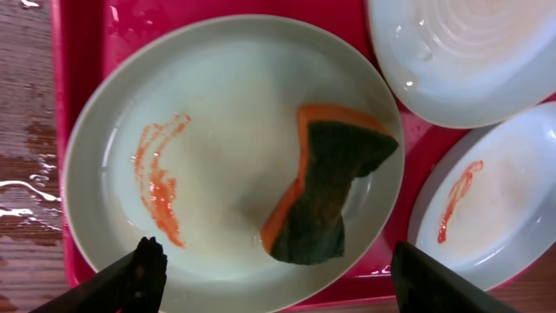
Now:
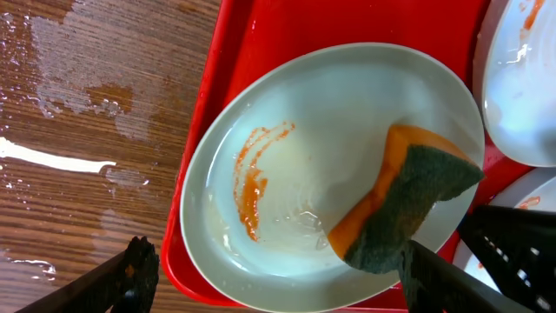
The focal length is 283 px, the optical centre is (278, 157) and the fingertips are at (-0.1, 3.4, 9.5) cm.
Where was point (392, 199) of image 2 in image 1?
[309, 183]
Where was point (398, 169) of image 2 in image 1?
[307, 150]
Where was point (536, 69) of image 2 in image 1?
[436, 29]
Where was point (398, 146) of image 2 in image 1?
[302, 126]
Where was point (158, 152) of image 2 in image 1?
[45, 167]
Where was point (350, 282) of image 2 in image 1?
[299, 277]
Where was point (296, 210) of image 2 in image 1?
[218, 209]
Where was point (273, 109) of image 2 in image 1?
[159, 103]
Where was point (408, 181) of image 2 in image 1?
[317, 161]
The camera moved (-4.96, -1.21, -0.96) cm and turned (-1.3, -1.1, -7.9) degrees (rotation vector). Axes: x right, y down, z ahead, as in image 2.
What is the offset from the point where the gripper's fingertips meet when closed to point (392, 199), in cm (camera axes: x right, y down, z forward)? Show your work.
Same point in image 1: (309, 183)
Lens distortion: small
With the camera's turn undone = (309, 183) rotated by (1.3, 1.1, 7.9) degrees = (311, 181)
Disparity in x = 311 - 392 = -81 px
Pixels from centre = 311 - 278 = 33 px
Depth = (focal length · move right - pixels from centre · move ahead) / disparity = (283 · (-4.96) - 33 · (-0.96)) / (-81) = (-1403.68 - (-31.68)) / (-81) = -1372 / (-81) = 16.9 cm
Right of the camera = (x - centre x) · depth / focal length = (392 - 278) · 16.9 / 283 = 6.8 cm
Down from the camera = (y - centre y) · depth / focal length = (199 - 157) · 16.9 / 283 = 2.5 cm
From the fingertips = (right, down, depth) - fingertips = (6.8, 2.5, 16.9) - (-0.1, 3.4, 9.5) = (6.9, -0.9, 7.4) cm
If I closed now, would that point be between the fingertips? no
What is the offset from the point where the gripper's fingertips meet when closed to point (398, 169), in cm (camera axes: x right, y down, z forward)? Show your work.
Same point in image 1: (307, 150)
Lens distortion: small
With the camera's turn undone = (307, 150) rotated by (1.3, 1.1, 7.9) degrees = (314, 148)
Disparity in x = 314 - 398 = -84 px
Pixels from centre = 314 - 278 = 36 px
Depth = (focal length · move right - pixels from centre · move ahead) / disparity = (283 · (-4.96) - 36 · (-0.96)) / (-84) = (-1403.68 - (-34.56)) / (-84) = -1369.12 / (-84) = 16.3 cm
Right of the camera = (x - centre x) · depth / focal length = (398 - 278) · 16.3 / 283 = 6.9 cm
Down from the camera = (y - centre y) · depth / focal length = (169 - 157) · 16.3 / 283 = 0.7 cm
From the fingertips = (right, down, depth) - fingertips = (6.9, 0.7, 16.3) - (-0.1, 3.4, 9.5) = (7.0, -2.7, 6.8) cm
If I closed now, would that point be between the fingertips? no
